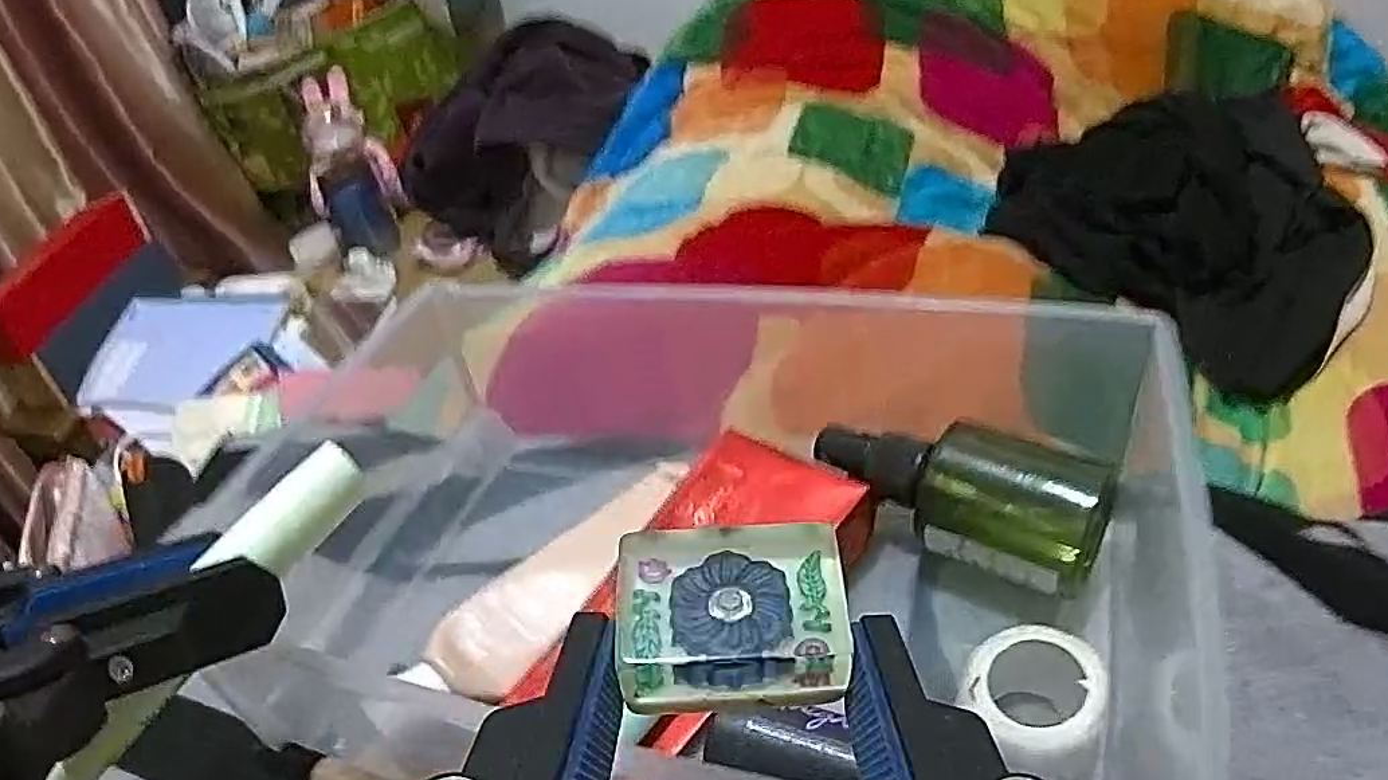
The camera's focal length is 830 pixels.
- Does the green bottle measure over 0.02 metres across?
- yes
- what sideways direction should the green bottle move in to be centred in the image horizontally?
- left
